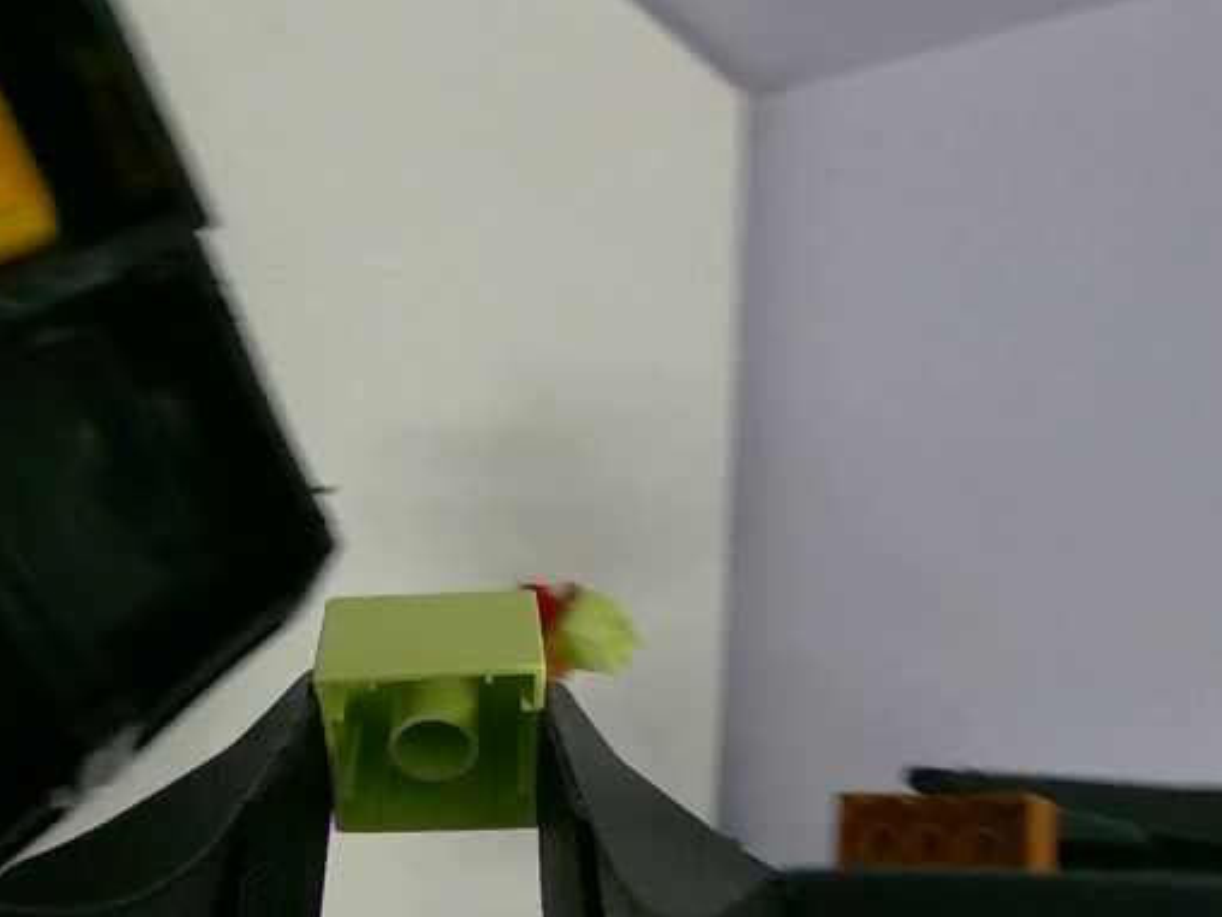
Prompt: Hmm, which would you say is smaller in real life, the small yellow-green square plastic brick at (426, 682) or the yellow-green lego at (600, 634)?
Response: The small yellow-green square plastic brick

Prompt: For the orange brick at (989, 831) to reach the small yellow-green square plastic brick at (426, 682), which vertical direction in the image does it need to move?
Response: Up

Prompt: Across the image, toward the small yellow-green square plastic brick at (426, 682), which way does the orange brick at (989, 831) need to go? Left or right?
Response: Left

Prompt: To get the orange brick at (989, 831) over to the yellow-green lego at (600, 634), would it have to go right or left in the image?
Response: Left

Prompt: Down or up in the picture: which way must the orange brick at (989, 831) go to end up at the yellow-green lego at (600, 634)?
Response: Up

